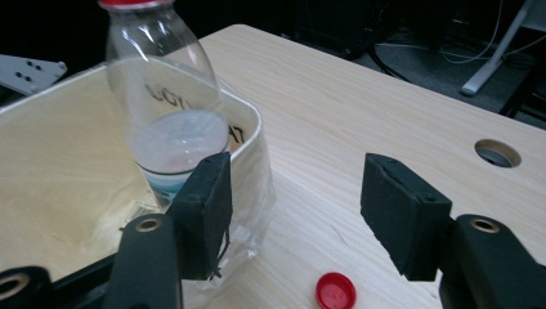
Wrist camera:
The range from the camera to the loose red bottle cap at (335, 291) is 23.7cm.
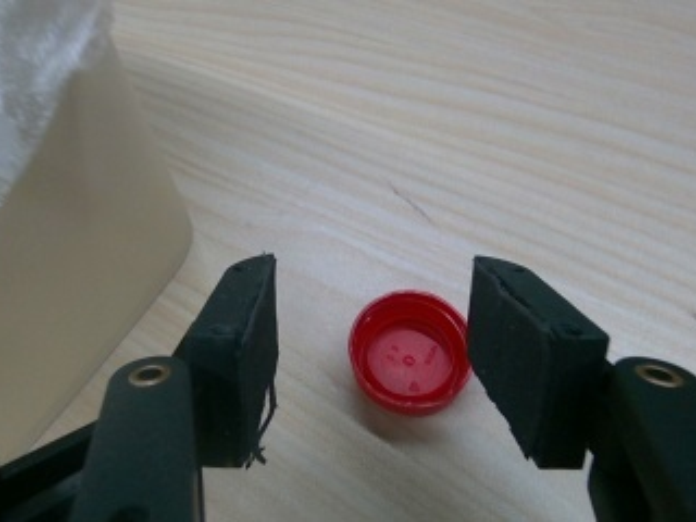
The range from the camera to the small red bottle cap at (409, 353) is 13.4cm.
